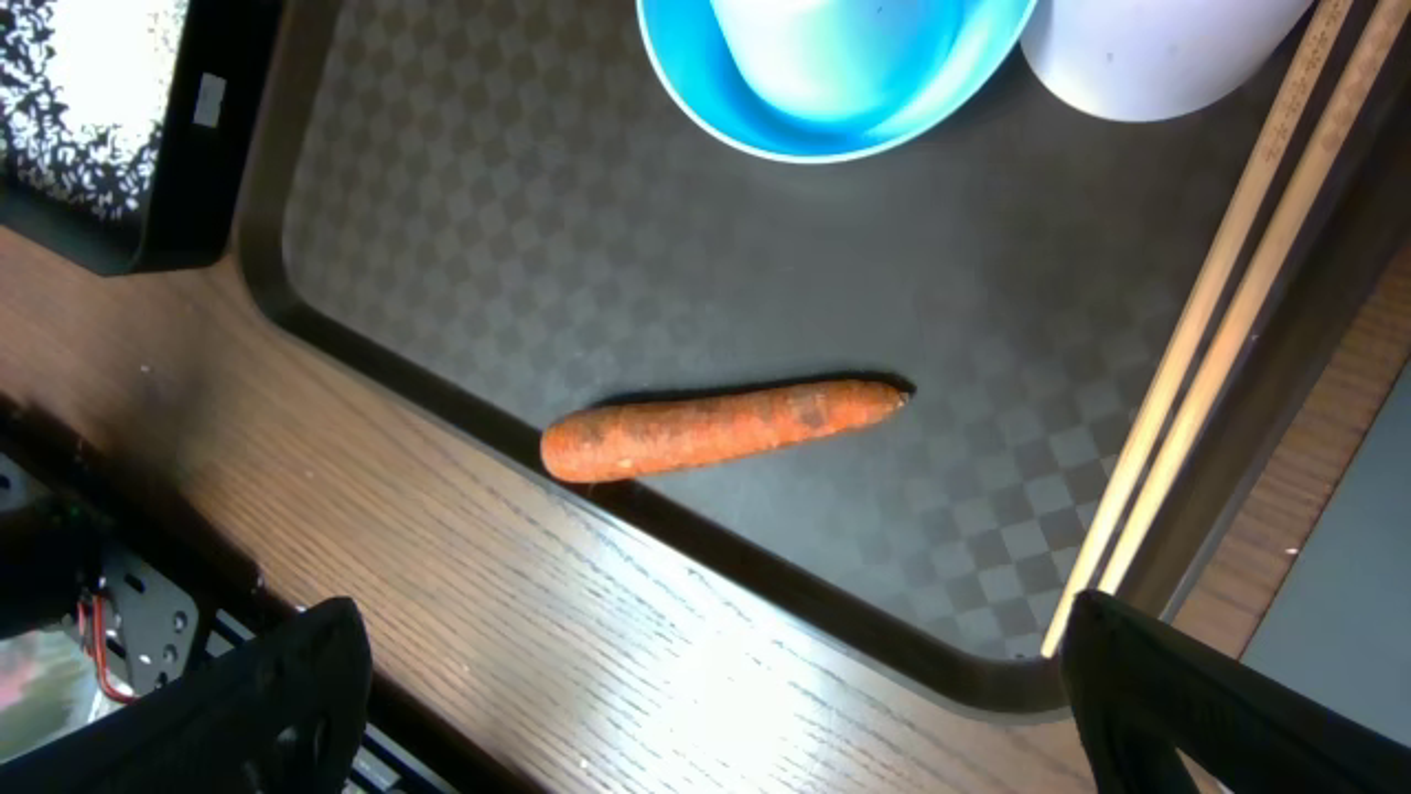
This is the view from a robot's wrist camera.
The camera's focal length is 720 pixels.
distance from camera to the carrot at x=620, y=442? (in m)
0.258 m.
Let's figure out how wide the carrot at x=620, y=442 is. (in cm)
2.2 cm.
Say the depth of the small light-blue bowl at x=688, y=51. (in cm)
22.8 cm.
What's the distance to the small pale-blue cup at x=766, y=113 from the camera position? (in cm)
23.6 cm.
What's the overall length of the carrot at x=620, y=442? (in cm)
12.9 cm.
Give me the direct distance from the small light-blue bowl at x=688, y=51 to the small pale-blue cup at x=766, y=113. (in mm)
31 mm.
